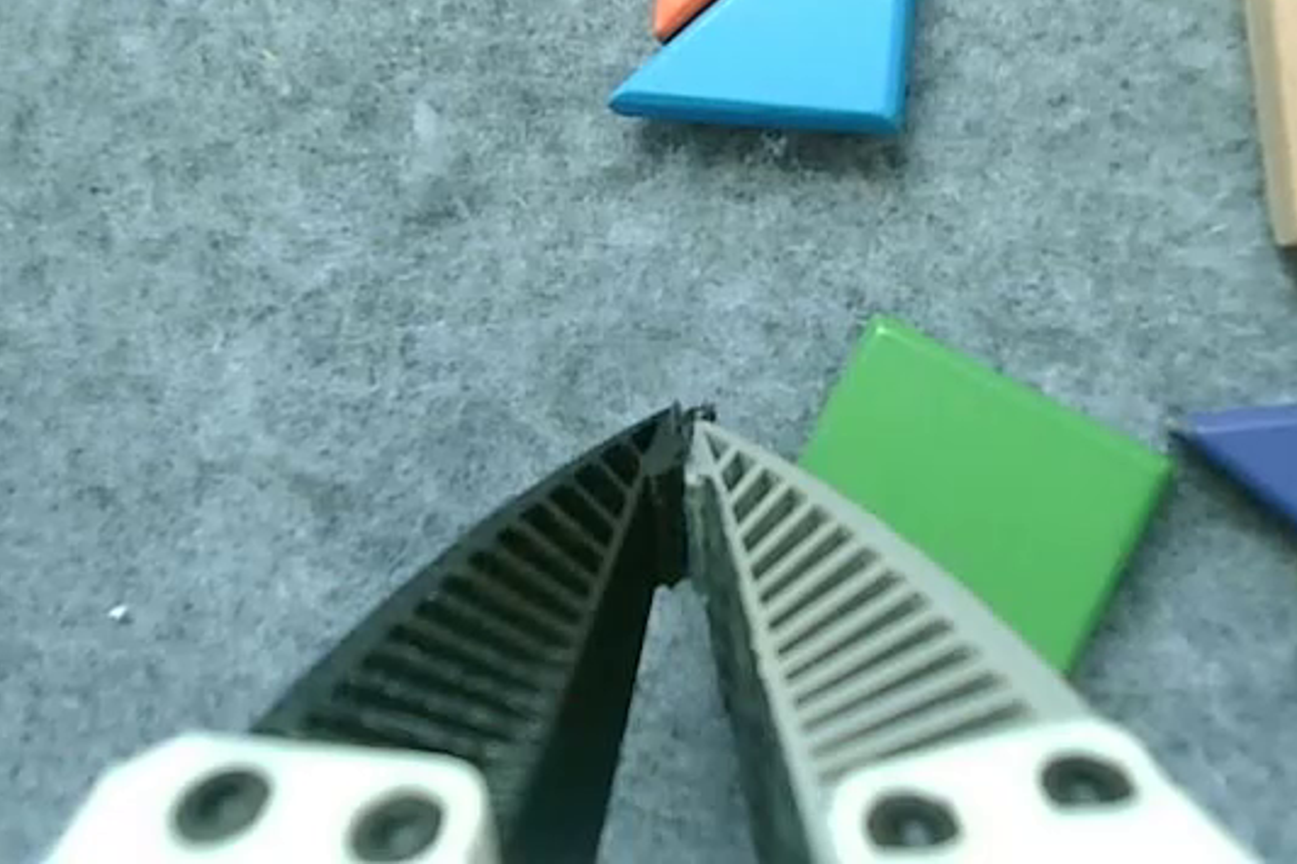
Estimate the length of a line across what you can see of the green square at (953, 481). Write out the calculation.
Physical size ≈ 3.5 cm
Endpoints: (823, 416), (1120, 566)
Size in the image = √((1120 − 823)² + (566 − 416)²) = 333 px
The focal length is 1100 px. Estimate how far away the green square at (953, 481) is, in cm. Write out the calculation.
Distance = focal length × physical size ÷ size in the image = 1100 × 3.5 ÷ 333 = 11.6 cm
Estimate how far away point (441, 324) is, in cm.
14.0
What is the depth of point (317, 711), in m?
0.083
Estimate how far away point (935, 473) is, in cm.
12.0
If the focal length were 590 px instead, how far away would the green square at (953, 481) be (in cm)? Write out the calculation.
Distance = focal length × physical size ÷ size in the image = 590 × 3.5 ÷ 333 = 6.2 cm
